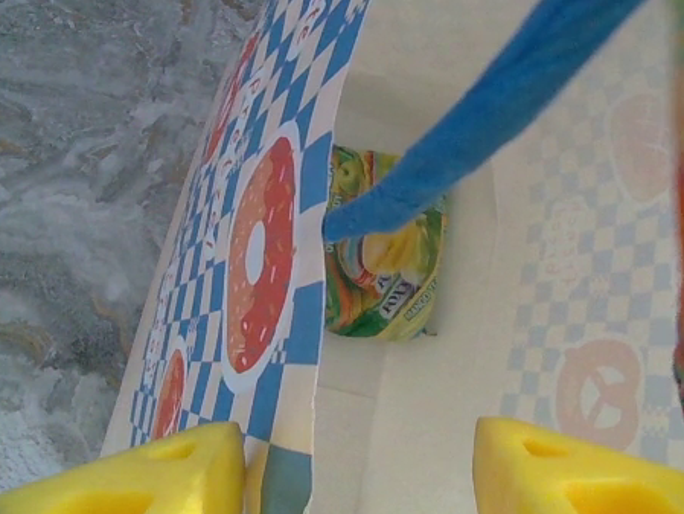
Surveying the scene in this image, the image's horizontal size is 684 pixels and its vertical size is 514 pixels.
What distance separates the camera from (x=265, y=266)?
0.365 ft

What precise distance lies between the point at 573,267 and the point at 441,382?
116 mm

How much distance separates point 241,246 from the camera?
13.2 cm

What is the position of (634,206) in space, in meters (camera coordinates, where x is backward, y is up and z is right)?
(-0.275, 0.023, 0.136)

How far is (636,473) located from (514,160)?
0.302 m

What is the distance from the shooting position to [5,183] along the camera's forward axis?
323 millimetres

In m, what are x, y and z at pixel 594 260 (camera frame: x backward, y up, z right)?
(-0.292, -0.001, 0.124)

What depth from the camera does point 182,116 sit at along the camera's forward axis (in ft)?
1.204

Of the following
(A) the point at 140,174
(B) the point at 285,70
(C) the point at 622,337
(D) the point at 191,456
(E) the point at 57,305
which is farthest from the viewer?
(A) the point at 140,174

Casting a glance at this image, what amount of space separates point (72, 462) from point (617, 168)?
12.40 inches

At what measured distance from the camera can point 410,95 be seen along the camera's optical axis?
37.5 cm

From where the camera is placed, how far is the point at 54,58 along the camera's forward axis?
0.342m

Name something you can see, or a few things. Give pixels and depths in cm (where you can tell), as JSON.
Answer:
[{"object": "green-yellow packet", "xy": [383, 260], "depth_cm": 37.0}, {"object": "blue cord handle", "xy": [567, 12]}]

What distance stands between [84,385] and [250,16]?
0.253 meters

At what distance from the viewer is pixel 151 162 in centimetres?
35.6

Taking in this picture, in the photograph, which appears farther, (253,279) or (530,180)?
(530,180)

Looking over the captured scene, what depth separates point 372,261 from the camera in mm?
369

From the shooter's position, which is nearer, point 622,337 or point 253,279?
point 253,279
